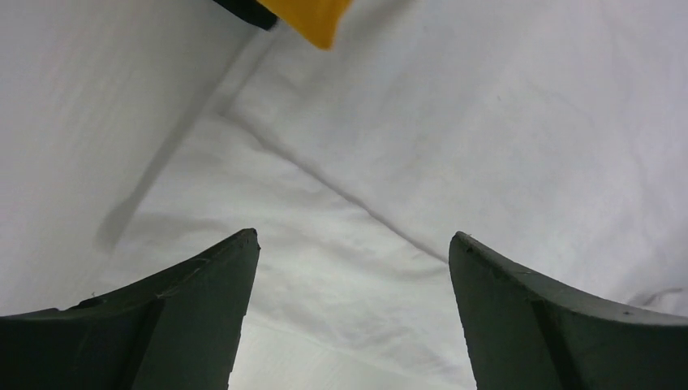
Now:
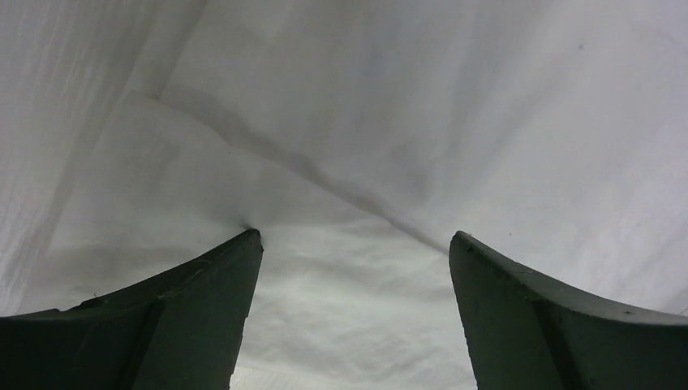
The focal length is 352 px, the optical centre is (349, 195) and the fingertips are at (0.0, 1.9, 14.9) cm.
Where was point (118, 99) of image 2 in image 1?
[198, 114]
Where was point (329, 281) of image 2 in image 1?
[323, 258]
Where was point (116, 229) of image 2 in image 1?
[184, 204]
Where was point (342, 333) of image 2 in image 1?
[331, 304]
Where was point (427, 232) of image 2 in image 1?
[397, 223]
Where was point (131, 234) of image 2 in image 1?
[193, 208]
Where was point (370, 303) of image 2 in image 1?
[353, 280]
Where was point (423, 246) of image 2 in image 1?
[394, 234]
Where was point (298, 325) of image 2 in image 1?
[298, 294]
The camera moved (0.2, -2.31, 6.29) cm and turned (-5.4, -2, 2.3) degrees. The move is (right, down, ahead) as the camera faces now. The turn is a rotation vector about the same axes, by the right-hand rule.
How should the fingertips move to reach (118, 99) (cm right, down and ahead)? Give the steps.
Match in image 1: (198, 114)
Lens distortion: small
With the camera's turn undone = (198, 114) rotated by (5.4, 2, -2.3) degrees = (205, 86)
Parallax in x = 205 - 118 = 87 px
Pixels from centre = 205 - 349 = -144 px
Depth = (focal length * move right - pixels from centre * move ahead) / parallax = (352 * 0.2 - (-144) * 6.29) / 87 = (70.4 - (-905.76)) / 87 = 976.16 / 87 = 11.2 cm
Right of the camera: about -7.5 cm
Down from the camera: about -3.1 cm
From the fingertips = (right, down, depth) - fingertips = (-7.5, -3.1, 11.2) - (0.0, 1.9, 14.9) = (-7.5, -5.0, -3.7) cm
Between the fingers? no
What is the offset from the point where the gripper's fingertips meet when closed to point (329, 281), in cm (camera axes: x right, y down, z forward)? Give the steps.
Match in image 1: (323, 258)
Lens distortion: small
With the camera's turn undone = (323, 258) rotated by (5.4, 2, -2.3) degrees = (337, 225)
Parallax in y = 225 - 281 = -56 px
Pixels from centre = 225 - 195 = 30 px
Depth = (focal length * move down - pixels from centre * move ahead) / parallax = (352 * (-2.31) - 30 * 6.29) / (-56) = (-813.12 - 188.7) / (-56) = -1001.82 / (-56) = 17.9 cm
Right of the camera = (x - centre x) * depth / focal length = (329 - 349) * 17.9 / 352 = -1.0 cm
Down from the camera = (y - centre y) * depth / focal length = (281 - 195) * 17.9 / 352 = 4.4 cm
From the fingertips = (right, down, depth) - fingertips = (-1.0, 4.4, 17.9) - (0.0, 1.9, 14.9) = (-1.0, 2.5, 3.0) cm
Between the fingers? no
